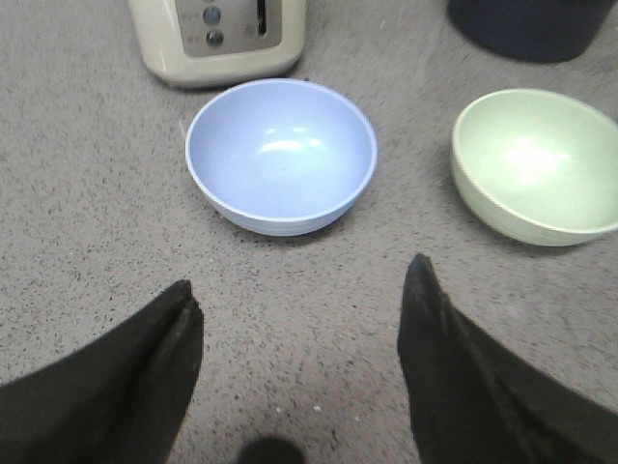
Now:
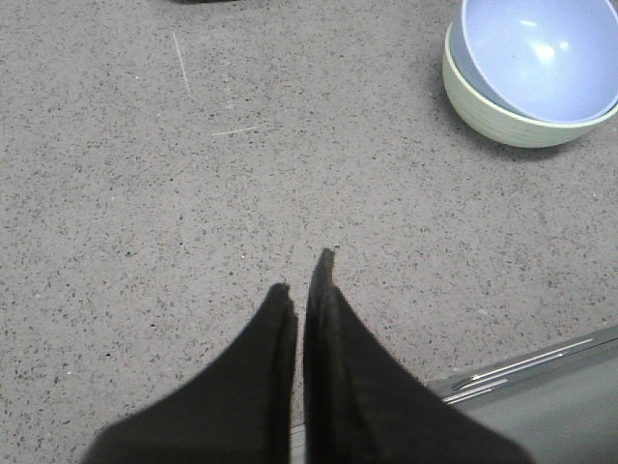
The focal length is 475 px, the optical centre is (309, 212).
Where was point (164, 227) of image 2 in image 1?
hidden
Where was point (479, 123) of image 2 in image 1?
[494, 223]
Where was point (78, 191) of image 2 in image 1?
[76, 302]
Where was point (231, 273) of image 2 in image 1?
[235, 395]
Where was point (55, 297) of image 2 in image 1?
hidden
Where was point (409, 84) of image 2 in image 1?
[419, 174]
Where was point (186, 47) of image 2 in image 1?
hidden
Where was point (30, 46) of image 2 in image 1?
[32, 142]
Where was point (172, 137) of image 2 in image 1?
[175, 238]
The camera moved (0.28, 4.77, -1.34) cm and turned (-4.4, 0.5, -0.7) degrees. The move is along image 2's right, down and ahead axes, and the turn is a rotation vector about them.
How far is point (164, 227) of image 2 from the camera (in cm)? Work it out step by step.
Same point in image 1: hidden, so can't triangulate
Depth by eye ≈ 32.3 cm
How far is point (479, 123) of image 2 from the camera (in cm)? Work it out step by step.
Same point in image 1: (494, 223)
Lens distortion: small
Without the rotation = (494, 223) rotated by (4.4, -0.5, 0.7) degrees = (489, 189)
Disparity in y = 189 - 123 = 66 px
Pixels from centre = 189 - 212 = -23 px
Depth = (focal length * move down - pixels from centre * move ahead) / disparity = (475 * 4.77 - (-23) * (-1.34)) / 66 = (2265.75 - 30.82) / 66 = 2234.93 / 66 = 33.9 cm
